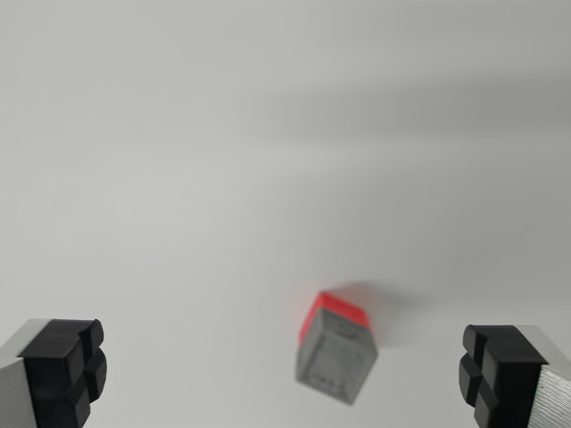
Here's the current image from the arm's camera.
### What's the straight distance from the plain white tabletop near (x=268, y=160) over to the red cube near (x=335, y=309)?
166 millimetres

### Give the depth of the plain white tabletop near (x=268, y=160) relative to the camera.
466 millimetres

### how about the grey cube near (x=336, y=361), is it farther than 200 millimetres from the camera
Yes

